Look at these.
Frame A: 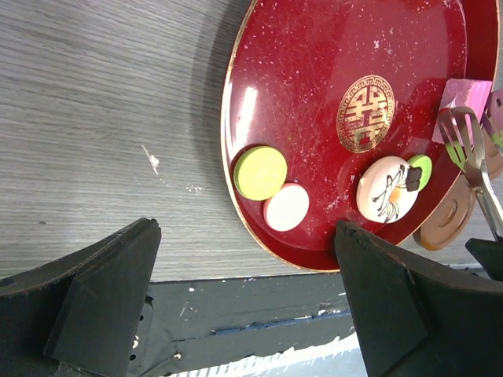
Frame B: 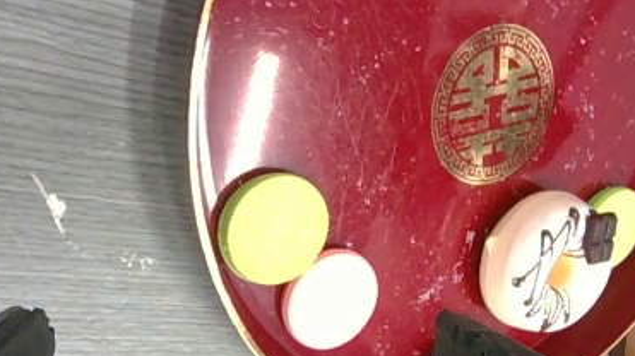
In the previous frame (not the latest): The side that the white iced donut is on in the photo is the right.
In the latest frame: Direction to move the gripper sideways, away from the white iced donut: left.
